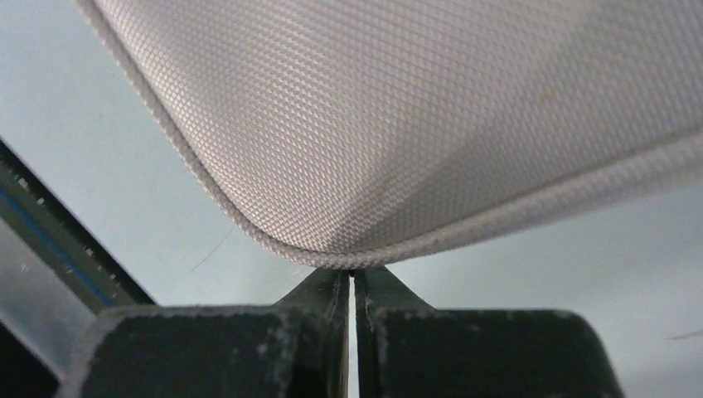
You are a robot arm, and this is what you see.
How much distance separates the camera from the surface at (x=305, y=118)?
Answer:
approximately 8.2 cm
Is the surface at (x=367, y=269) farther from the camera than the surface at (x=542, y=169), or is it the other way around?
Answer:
the surface at (x=367, y=269)
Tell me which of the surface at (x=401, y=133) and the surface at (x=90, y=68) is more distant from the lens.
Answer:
the surface at (x=90, y=68)
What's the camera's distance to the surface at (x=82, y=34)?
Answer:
approximately 24.2 cm
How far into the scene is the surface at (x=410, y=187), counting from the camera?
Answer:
approximately 8.2 cm
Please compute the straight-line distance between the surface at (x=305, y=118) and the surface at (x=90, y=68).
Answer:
approximately 26.1 cm
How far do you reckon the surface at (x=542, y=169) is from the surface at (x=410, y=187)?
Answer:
approximately 3.0 cm
